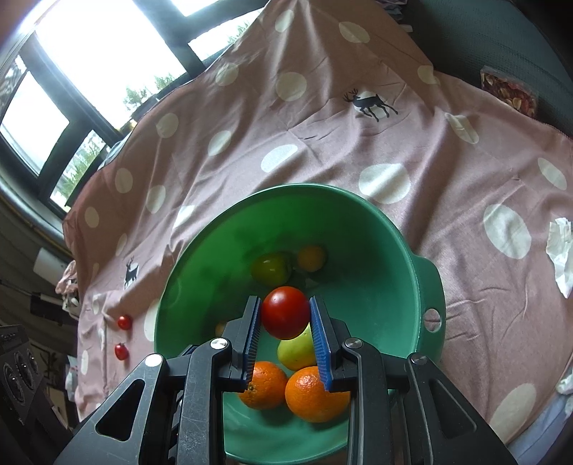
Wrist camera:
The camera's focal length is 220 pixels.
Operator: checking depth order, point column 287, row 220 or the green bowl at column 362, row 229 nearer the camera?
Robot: the green bowl at column 362, row 229
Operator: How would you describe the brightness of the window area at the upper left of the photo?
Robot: The window area is very bright and largely overexposed.
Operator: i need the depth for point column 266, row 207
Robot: 19.2 centimetres
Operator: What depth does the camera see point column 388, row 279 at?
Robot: 14.2 centimetres
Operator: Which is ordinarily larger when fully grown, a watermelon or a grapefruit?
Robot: A watermelon
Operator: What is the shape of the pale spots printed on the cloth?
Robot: Round
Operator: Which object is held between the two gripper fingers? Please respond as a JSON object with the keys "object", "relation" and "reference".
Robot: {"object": "small red round item", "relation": "between", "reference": "gripper fingers"}
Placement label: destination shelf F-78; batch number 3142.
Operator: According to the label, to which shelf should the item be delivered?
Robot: Shelf F-78
